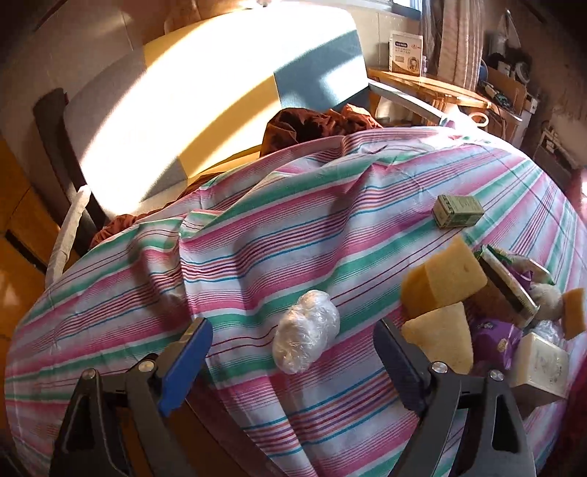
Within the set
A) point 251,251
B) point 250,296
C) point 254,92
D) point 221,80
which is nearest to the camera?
point 250,296

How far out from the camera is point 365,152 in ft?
0.934

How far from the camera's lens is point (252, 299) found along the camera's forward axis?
0.219m

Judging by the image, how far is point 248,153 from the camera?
71.4 centimetres

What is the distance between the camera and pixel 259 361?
0.580ft

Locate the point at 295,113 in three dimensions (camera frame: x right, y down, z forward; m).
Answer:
(0.009, -0.331, 0.444)

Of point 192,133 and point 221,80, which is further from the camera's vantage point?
point 192,133

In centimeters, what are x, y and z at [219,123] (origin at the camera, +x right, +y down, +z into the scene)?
(-23.3, -43.1, 60.7)

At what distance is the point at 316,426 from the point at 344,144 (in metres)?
0.349

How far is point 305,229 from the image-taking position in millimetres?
252

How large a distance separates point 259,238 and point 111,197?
0.749 metres

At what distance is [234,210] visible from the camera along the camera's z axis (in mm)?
253

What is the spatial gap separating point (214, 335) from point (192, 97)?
27.62 inches

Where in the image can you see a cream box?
(539, 367)

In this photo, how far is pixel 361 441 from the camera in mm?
127

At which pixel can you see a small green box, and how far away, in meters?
(459,211), 0.213 meters

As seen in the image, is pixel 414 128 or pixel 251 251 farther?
pixel 414 128

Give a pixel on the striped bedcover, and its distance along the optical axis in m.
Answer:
(257, 257), 0.239 m

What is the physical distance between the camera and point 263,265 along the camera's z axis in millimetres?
231

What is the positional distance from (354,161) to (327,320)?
7.88 inches
